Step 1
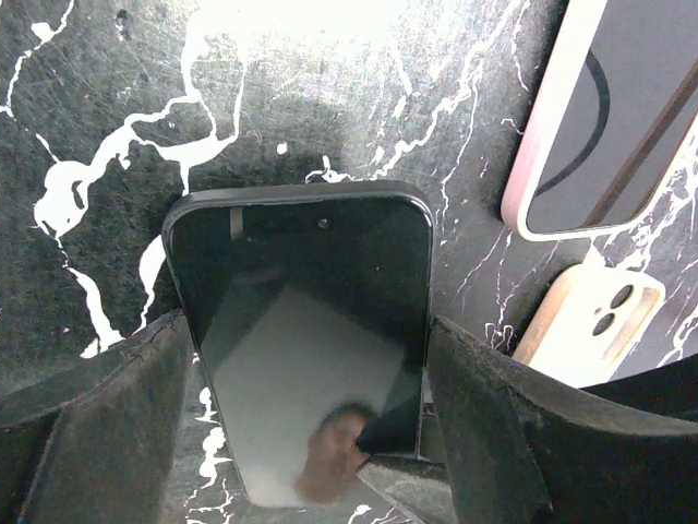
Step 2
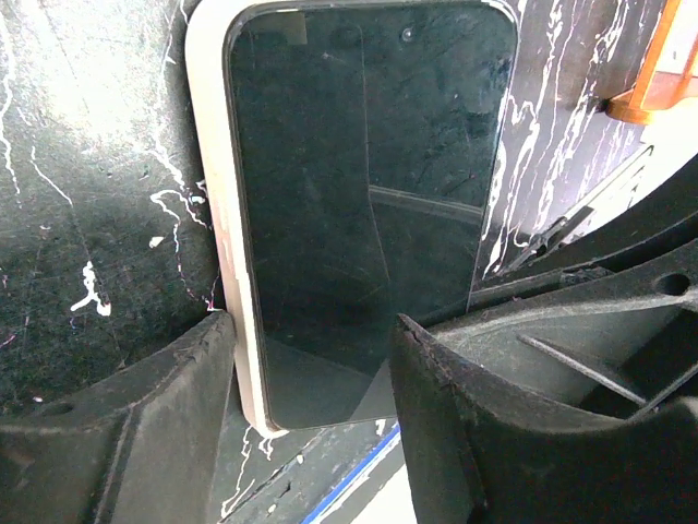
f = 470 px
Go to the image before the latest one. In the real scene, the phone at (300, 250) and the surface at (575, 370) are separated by 216 mm, point to point.
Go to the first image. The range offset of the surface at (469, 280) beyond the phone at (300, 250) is 68 mm.
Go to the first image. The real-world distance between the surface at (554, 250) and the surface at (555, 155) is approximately 60 mm.
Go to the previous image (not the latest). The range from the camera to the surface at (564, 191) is 176 mm.
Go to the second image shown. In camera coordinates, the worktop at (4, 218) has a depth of 88 mm.
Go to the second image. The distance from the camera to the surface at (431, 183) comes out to 135 mm.
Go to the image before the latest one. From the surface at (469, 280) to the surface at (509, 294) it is 29 mm.
